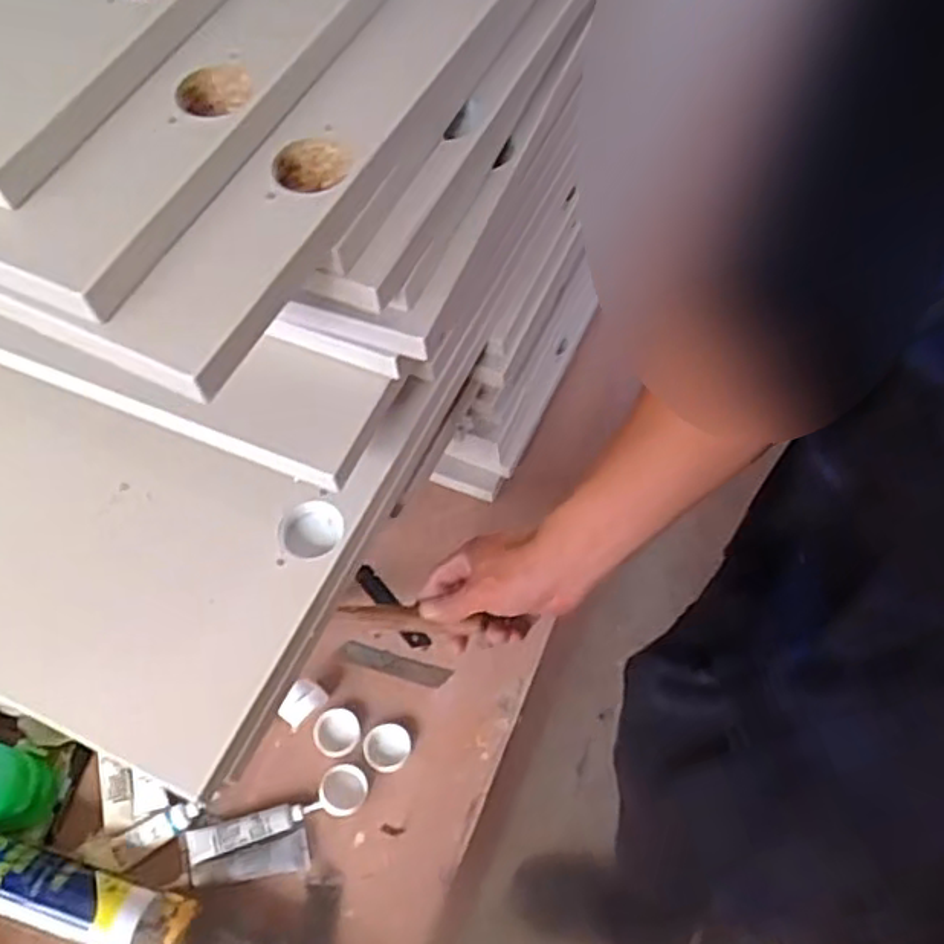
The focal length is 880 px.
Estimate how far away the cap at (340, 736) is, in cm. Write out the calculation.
Endpoints: (337, 707), (337, 759)
Actual size: about 4.4 cm
Size in the image = 759 - 707 = 52 px
Distance = focal length * actual size / size in the image = 880 * 4.4 / 52 = 74.5 cm
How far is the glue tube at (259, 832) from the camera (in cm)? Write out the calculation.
Endpoints: (186, 850), (318, 806)
Actual size: about 11.1 cm
Size in the image = sqrt((318 - 186)^2 + (850 - 806)^2) = 139 px
Distance = focal length * actual size / size in the image = 880 * 11.1 / 139 = 70.3 cm
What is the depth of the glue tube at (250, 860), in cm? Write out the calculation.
Endpoints: (190, 884), (309, 840)
Actual size: about 9.8 cm
Size in the image = sqrt((309 - 190)^2 + (884 - 840)^2) = 127 px
Distance = focal length * actual size / size in the image = 880 * 9.8 / 127 = 67.9 cm
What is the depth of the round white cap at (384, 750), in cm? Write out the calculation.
Endpoints: (387, 722), (387, 773)
Actual size: about 4.3 cm
Size in the image = 773 - 722 = 51 px
Distance = focal length * actual size / size in the image = 880 * 4.3 / 51 = 74.2 cm
